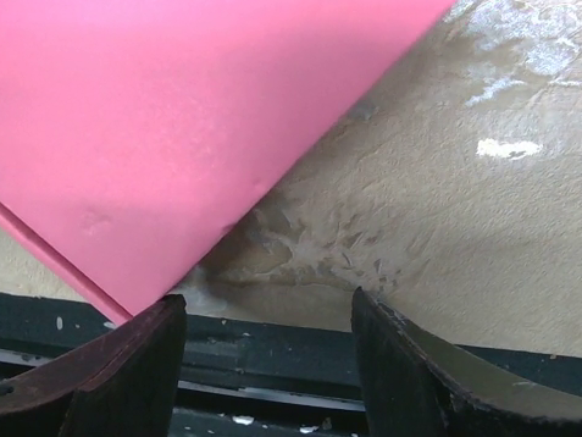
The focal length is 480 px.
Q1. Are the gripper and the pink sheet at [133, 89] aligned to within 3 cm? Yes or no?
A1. No.

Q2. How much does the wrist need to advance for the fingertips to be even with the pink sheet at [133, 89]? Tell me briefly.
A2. Roughly 1.7 cm.

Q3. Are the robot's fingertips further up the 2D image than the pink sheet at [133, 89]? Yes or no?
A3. No.

